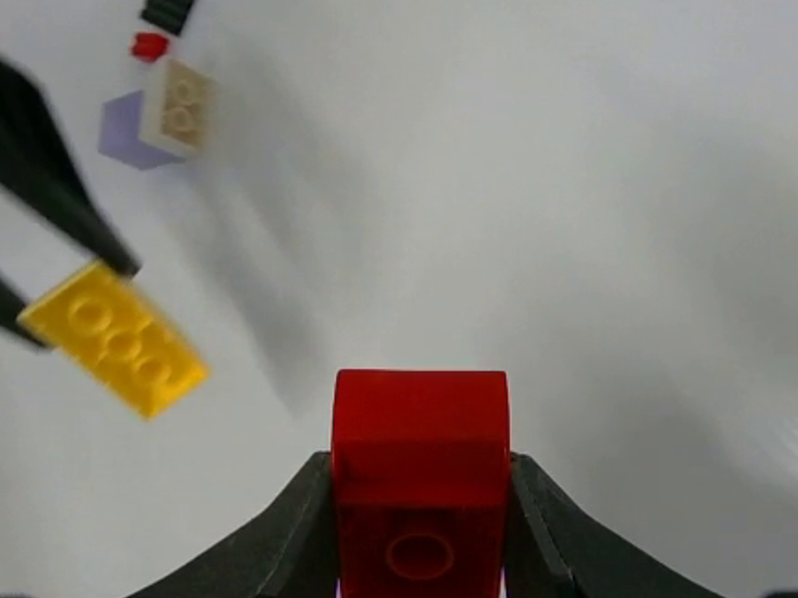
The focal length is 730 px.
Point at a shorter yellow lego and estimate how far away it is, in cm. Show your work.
Position in the image: (96, 318)
Edge pixels: (56, 289), (189, 389)
Apparent size = √((189 - 56)² + (389 - 289)²) = 166 px
Actual size ≈ 5.8 cm
Depth = focal length · actual size / apparent size = 730 · 5.8 / 166 = 25.5 cm
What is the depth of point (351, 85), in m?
0.370
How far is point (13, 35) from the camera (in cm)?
57.5
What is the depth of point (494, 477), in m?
0.130
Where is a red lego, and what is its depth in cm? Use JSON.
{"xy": [420, 438], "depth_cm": 12.9}
